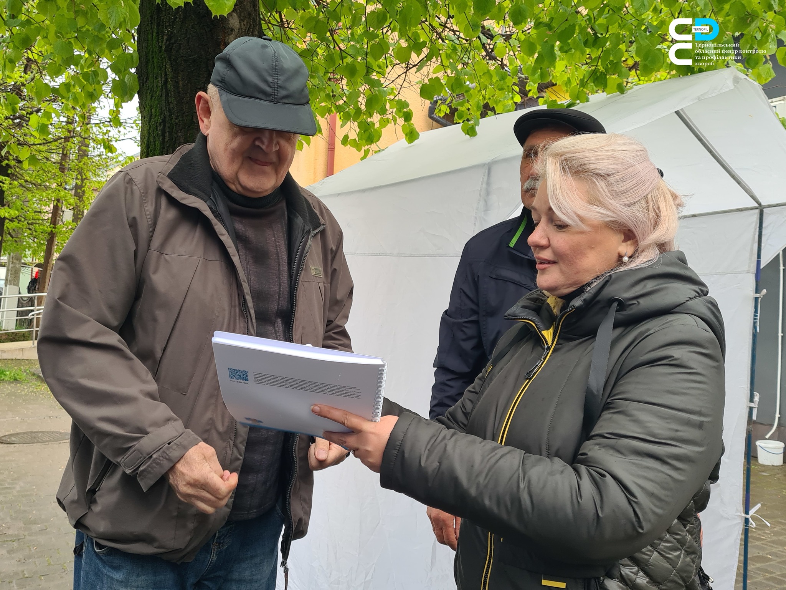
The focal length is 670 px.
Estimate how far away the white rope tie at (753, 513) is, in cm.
293.9
